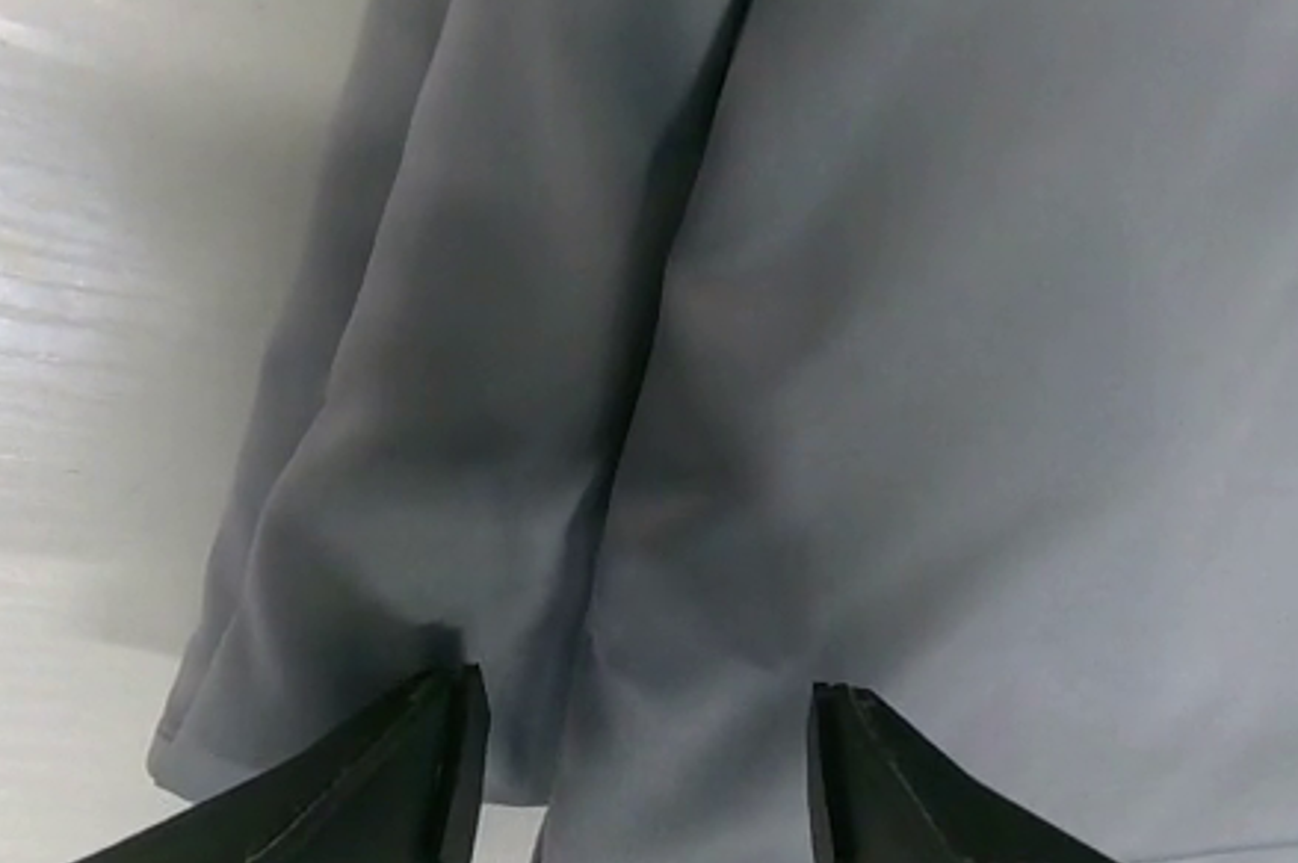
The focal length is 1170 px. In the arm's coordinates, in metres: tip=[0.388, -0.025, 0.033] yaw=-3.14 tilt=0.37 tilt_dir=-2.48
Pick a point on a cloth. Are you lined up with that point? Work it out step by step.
Cloth: at (1104, 365)
Spot straight below the gripper: (629, 678)
Offset right in the image ≈ 0.069 m
Offset up in the image ≈ 0.032 m
Image right, in the arm's axes = (cos(yaw), sin(yaw)) = (cos(-3.14), sin(-3.14)) = (-1.000, -0.002)
Image up, in the arm's axes = (-sin(yaw), cos(yaw)) = (0.002, -1.000)
Move = offset right × image right + offset up × image up = 0.069 × (-1.000, -0.002) + 0.032 × (0.002, -1.000) = (-0.069, -0.032) m
New position = tip + move = (0.388, -0.025) + (-0.069, -0.032) = (0.319, -0.057) m
Distance to move = √((-0.069)² + (-0.032)²) = 0.076 m
Lined up (within 0.02 m)? 0.076 ≥ 0.02, so no
